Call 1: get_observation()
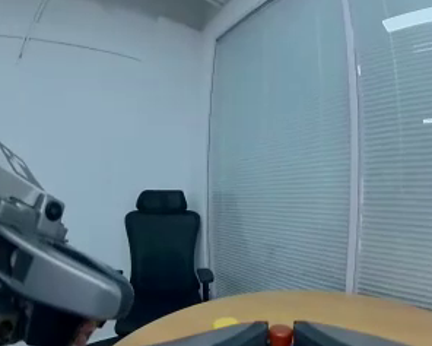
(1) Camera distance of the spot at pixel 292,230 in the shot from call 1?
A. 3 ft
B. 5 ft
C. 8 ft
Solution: A
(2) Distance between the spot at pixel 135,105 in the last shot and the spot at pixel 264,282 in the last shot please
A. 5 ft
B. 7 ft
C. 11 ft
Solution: A
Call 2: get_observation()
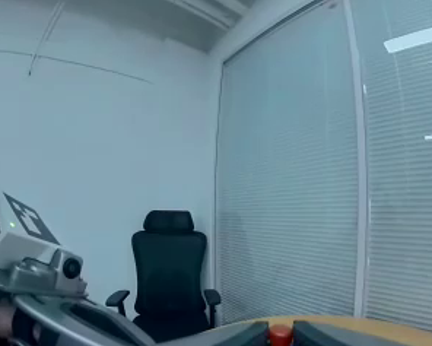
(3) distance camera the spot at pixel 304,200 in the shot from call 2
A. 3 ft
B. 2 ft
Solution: A
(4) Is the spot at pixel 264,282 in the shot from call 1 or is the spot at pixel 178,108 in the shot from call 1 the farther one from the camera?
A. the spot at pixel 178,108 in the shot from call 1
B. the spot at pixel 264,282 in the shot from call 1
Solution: A
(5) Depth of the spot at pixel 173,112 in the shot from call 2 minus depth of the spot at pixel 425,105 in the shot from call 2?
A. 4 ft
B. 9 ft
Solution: A
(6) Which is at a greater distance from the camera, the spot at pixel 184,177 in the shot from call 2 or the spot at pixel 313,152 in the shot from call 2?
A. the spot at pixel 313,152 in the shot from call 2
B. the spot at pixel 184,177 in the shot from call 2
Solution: B
